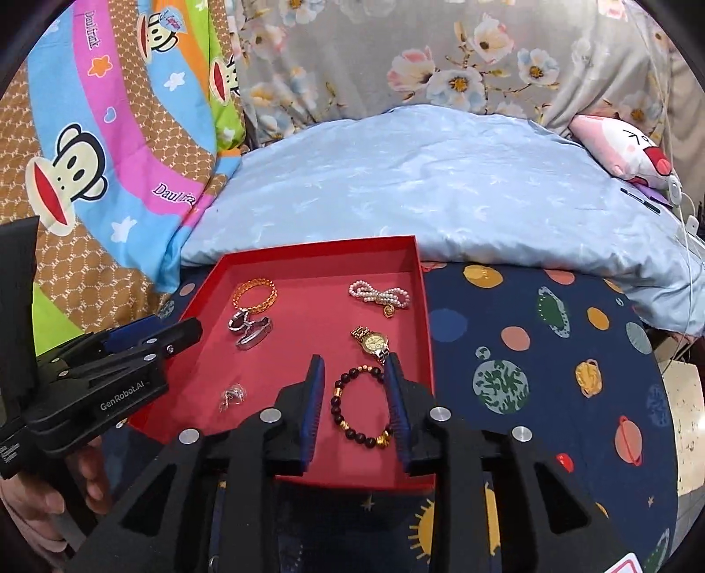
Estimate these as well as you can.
Query: How far is pixel (x=341, y=415) from where the picture was taken? Measure in inches.
Result: 7.7 inches.
Query: Which is further into the scene, pixel (x=532, y=210) or pixel (x=545, y=415)?
Result: Pixel (x=532, y=210).
Query: I want to know how far pixel (x=536, y=236) is from the camera. Measure in inches.
Result: 10.9 inches.
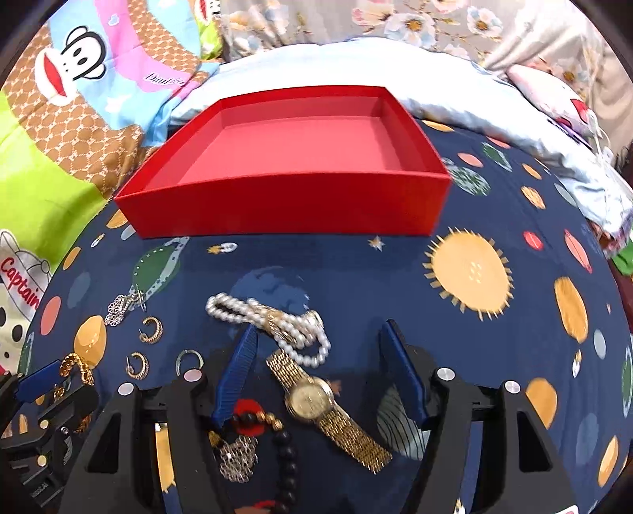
Query: How far is pixel (x=240, y=97) from where the picture was taken? Measure in inches.
Result: 10.7 inches.
Query: Which is further into the scene, pixel (x=361, y=378) or pixel (x=168, y=129)?
Result: Pixel (x=168, y=129).
Query: I want to know how far pixel (x=389, y=139) is from the camera. Measure in inches.
Result: 9.6 inches.
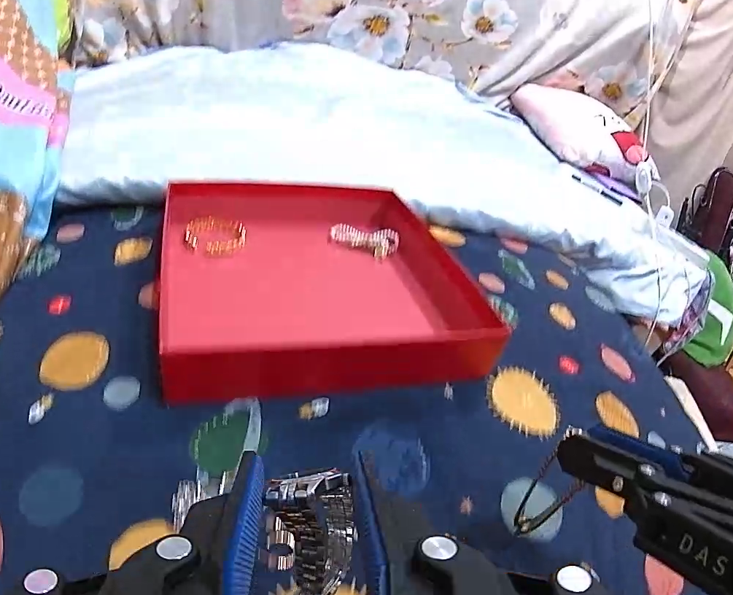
Query: How far is pixel (x=189, y=68) from where the picture was taken? Measure in inches.
Result: 33.7 inches.
Query: Which is further into the scene, pixel (x=630, y=309) or pixel (x=397, y=246)?
Result: Pixel (x=630, y=309).
Query: I want to know how far pixel (x=485, y=68) is from the camera. Measure in inches.
Result: 46.7 inches.
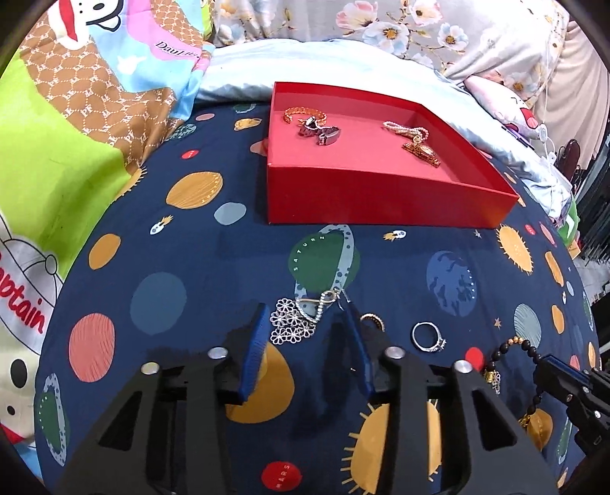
Query: How far is pixel (x=158, y=117) from where the picture was taken? Measure in inches.
Result: 8.8 inches.
Query: Which is further into the scene, pixel (x=414, y=247) or pixel (x=151, y=420)?
Result: Pixel (x=414, y=247).
Query: I want to know how far pixel (x=400, y=259) is from the camera. Measure in inches.
Result: 6.2 inches.
